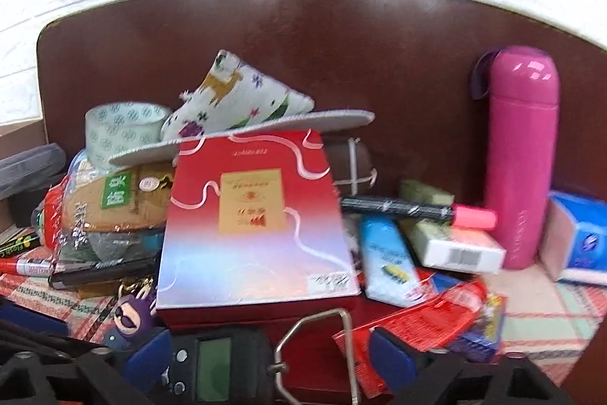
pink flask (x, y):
(x=520, y=153)
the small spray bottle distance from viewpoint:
small spray bottle not found
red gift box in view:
YES
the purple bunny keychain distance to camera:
197 mm
